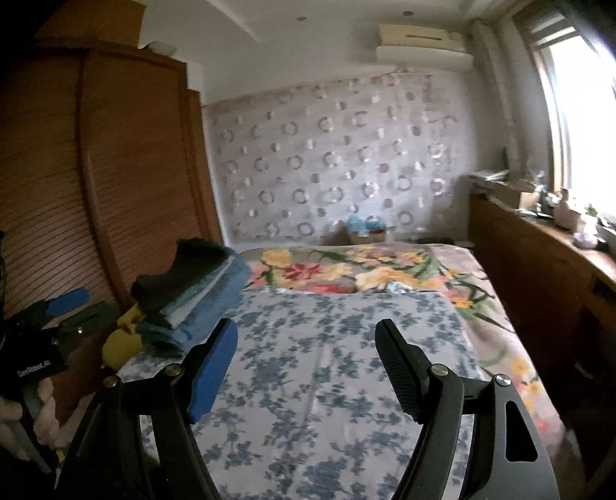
Question: Give an estimate of the distance between the spot at (214, 150) and the spot at (328, 82). [m]
Answer: Approx. 1.19 m.

Question: Find the depth of the spot at (276, 253). [m]
Answer: Approx. 1.46 m.

Question: Is it the case that the spot at (328, 82) lies farther from the camera than the spot at (373, 281)? Return a boolean.
Answer: True

Question: How far do you reckon the spot at (276, 253) is from the spot at (373, 281) (m)?
Answer: Approx. 0.64 m.

Question: From this vantage point, how far off is the spot at (319, 88) (m)?
Answer: Approx. 1.57 m.

Question: How far away does the spot at (214, 150) sit from the point where this was shot (m)?
Answer: Approx. 1.94 m.

Question: Camera distance of the spot at (168, 173) (m)?
Answer: Approx. 0.99 m.

